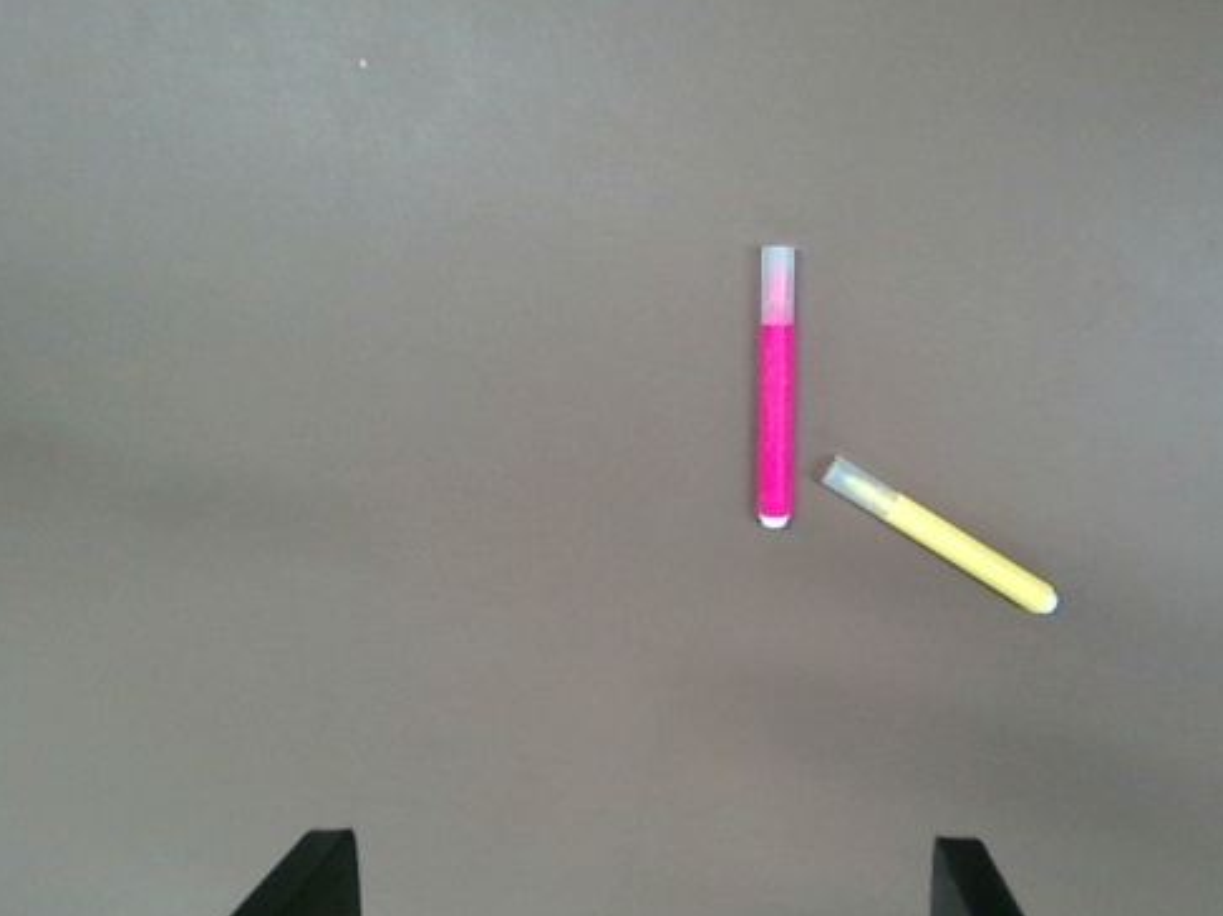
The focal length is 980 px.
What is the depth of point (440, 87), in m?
0.436
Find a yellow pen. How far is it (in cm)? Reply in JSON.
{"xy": [901, 513], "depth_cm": 47.1}
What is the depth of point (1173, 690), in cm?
50.0
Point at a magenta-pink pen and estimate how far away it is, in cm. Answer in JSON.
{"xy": [777, 263], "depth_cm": 44.8}
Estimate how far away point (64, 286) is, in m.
0.456
